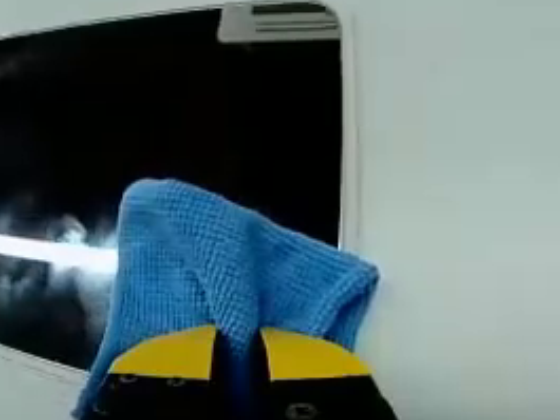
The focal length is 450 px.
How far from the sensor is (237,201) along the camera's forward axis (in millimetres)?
153

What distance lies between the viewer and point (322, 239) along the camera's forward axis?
0.142m

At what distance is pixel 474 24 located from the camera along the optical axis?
169 millimetres

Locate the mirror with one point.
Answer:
(127, 157)

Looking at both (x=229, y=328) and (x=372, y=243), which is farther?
(x=372, y=243)

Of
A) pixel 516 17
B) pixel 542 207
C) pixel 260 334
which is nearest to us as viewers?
pixel 260 334

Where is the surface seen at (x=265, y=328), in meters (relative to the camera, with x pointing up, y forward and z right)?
(-0.031, 0.115, -0.003)

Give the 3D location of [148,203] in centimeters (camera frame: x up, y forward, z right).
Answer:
(0.1, 12.7, -3.8)

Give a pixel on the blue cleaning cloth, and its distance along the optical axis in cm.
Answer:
[222, 275], 11.8 cm

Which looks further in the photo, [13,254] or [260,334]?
[13,254]

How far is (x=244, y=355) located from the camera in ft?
0.365

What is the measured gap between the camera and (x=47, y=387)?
0.145m

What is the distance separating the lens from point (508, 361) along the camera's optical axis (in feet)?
0.419

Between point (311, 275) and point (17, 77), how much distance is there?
0.594ft

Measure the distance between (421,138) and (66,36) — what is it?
0.585 ft

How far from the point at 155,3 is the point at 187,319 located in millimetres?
164

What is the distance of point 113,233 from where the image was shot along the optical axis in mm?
156

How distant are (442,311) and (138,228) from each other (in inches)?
3.91

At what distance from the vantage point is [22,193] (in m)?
0.168
